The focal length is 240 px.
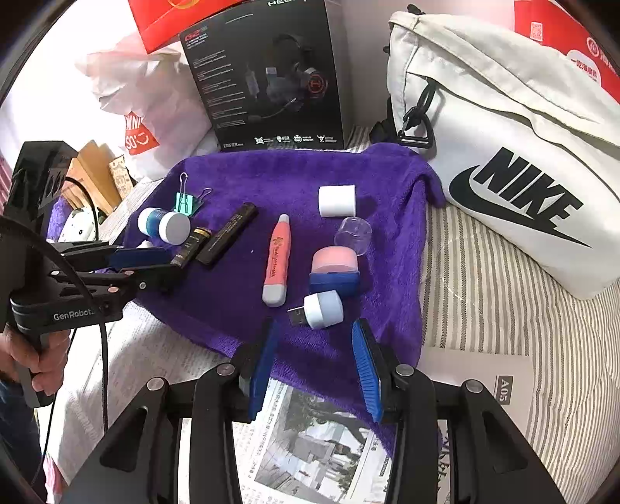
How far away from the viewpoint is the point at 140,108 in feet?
0.691

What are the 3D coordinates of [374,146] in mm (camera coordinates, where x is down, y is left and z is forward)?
(-125, -64, 227)

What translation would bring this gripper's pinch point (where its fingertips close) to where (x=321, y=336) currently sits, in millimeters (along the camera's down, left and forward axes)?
(13, -3, 27)

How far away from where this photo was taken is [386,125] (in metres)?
0.281

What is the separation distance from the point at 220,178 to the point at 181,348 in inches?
8.61

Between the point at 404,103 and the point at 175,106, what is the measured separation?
12.40 inches

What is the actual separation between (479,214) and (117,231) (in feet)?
1.667

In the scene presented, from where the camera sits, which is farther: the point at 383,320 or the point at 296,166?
the point at 296,166

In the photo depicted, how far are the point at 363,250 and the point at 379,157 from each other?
10.2 centimetres

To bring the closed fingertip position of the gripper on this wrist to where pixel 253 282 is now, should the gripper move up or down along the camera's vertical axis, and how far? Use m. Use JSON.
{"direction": "up", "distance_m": 0.021}

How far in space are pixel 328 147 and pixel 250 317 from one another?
24.6 cm

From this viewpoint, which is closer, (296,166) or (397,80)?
(397,80)

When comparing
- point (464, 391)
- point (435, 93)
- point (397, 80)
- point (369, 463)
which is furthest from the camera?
point (397, 80)

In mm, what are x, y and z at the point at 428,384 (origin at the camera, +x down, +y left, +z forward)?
(42, -40, 69)

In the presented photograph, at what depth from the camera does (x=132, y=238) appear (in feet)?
0.784

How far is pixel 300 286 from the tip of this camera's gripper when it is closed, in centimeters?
5.8

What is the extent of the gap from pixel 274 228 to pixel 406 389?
185 mm

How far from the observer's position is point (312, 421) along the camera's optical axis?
129 mm

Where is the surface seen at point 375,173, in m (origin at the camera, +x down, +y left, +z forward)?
(-0.088, -0.059, 0.216)

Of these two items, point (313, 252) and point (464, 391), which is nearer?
point (464, 391)

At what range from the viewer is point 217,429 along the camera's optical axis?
0.048 metres

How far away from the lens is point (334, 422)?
12.6 centimetres

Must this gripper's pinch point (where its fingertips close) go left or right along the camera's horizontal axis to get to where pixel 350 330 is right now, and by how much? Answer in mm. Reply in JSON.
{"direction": "right", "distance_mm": 23}

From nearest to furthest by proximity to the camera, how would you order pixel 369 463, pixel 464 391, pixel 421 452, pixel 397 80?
pixel 421 452 < pixel 464 391 < pixel 369 463 < pixel 397 80

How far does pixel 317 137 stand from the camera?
29.2 cm

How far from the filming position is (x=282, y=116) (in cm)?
27.5

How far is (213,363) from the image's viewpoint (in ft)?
0.523
